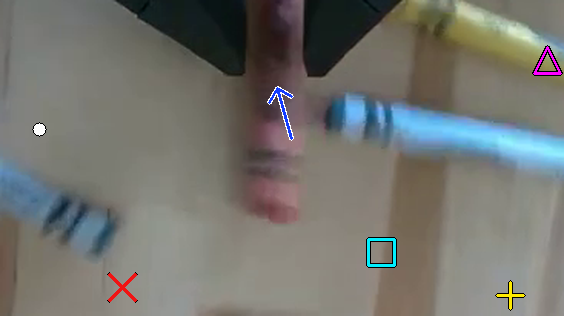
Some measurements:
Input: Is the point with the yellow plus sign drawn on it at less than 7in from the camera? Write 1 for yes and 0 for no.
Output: 1
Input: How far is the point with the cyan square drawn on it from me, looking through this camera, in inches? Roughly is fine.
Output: I'd say 5in.
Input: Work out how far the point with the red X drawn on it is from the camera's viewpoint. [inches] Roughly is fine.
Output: Approximately 5in.
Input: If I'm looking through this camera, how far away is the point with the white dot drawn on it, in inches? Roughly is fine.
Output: The camera is 5in from the point with the white dot drawn on it.
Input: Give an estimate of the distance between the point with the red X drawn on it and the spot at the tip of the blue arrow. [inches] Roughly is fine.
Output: Just about 2in.
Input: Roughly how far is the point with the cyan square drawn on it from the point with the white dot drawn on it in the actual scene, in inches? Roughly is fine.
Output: Around 3in, point to point.
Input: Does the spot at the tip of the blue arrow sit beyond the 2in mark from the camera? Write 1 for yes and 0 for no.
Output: 1
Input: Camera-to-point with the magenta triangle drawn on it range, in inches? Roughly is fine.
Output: The camera is 4in from the point with the magenta triangle drawn on it.
